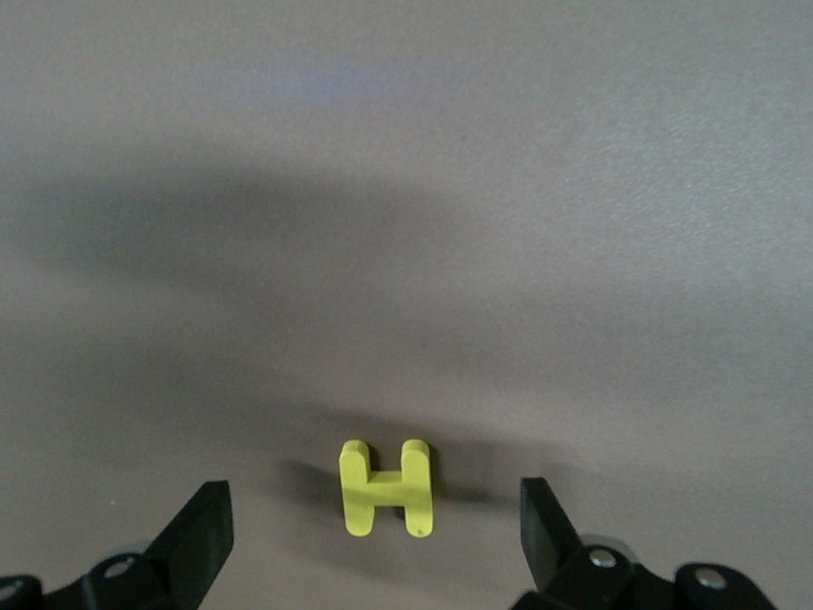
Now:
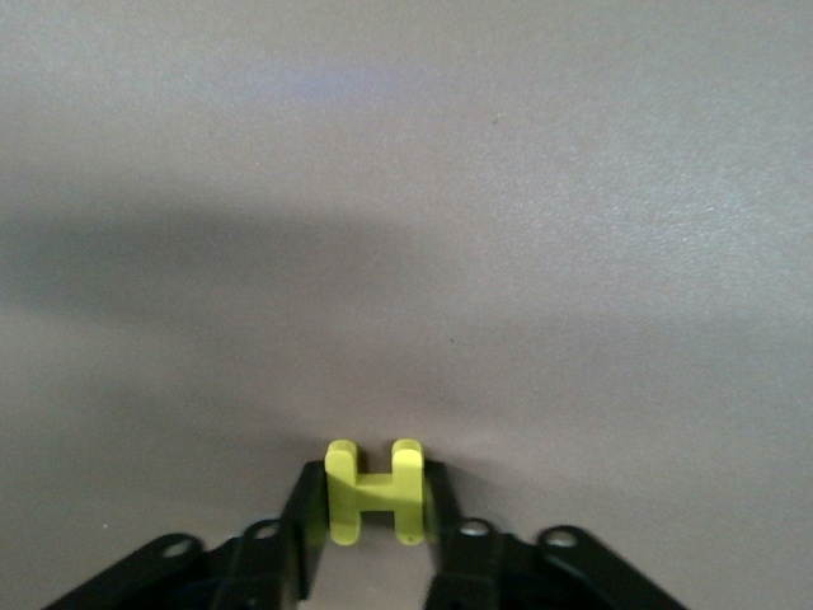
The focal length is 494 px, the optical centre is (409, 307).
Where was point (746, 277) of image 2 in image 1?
[711, 291]
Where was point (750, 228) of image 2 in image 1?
[716, 242]
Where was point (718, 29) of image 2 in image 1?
[688, 43]
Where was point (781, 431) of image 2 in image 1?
[743, 440]
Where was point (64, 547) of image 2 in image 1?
[76, 520]
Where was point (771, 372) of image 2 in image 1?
[734, 384]
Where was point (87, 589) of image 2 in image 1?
on the gripper
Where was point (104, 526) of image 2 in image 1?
[110, 504]
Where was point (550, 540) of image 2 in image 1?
on the gripper
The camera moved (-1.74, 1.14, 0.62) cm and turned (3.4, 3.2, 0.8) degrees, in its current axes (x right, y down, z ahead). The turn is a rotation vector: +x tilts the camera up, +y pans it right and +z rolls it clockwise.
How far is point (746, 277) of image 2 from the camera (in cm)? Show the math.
Match in image 1: (711, 291)
Lens distortion: small
Without the rotation = (711, 291) rotated by (-3.4, -3.2, -0.8) degrees = (674, 316)
Shift in x = 674 - 746 = -72 px
Pixels from centre = 674 - 409 = 265 px
Depth = (focal length * move right - pixels from centre * move ahead) / shift = (494 * (-1.74) - 265 * 0.62) / (-72) = (-859.56 - 164.3) / (-72) = -1023.86 / (-72) = 14.2 cm
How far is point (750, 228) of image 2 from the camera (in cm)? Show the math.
Match in image 1: (716, 242)
Lens distortion: small
Without the rotation = (716, 242) rotated by (-3.4, -3.2, -0.8) degrees = (677, 269)
Shift in x = 677 - 750 = -73 px
Pixels from centre = 677 - 409 = 268 px
Depth = (focal length * move right - pixels from centre * move ahead) / shift = (494 * (-1.74) - 268 * 0.62) / (-73) = (-859.56 - 166.16) / (-73) = -1025.72 / (-73) = 14.1 cm
